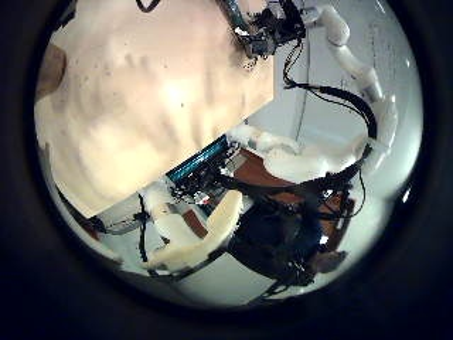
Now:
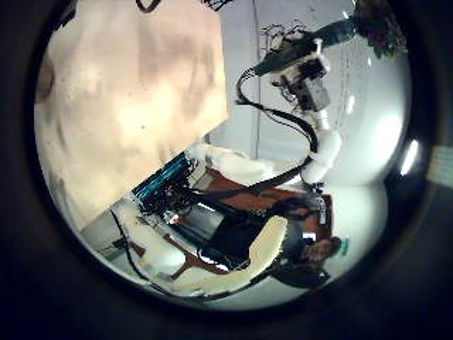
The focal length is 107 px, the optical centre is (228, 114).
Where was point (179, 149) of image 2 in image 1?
[222, 129]
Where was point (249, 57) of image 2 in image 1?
hidden
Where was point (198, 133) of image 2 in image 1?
[243, 114]
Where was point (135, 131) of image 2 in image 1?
[172, 109]
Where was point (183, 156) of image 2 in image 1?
[223, 138]
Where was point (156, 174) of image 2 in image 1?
[194, 156]
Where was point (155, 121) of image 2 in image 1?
[196, 97]
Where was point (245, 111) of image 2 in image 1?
[290, 93]
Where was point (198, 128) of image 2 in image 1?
[244, 108]
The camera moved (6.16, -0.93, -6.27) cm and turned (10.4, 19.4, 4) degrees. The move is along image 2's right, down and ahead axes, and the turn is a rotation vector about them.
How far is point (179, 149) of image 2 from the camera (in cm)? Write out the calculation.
In image 1: (222, 129)
Lens distortion: small
Without the rotation = (222, 129) rotated by (-10.4, -19.4, -4) degrees = (184, 154)
Parallax in x = 184 - 179 = 5 px, too small to triangulate
Depth ~ 44.5 cm
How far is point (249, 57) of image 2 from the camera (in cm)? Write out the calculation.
In image 1: hidden, so can't triangulate
Depth ~ 101.5 cm
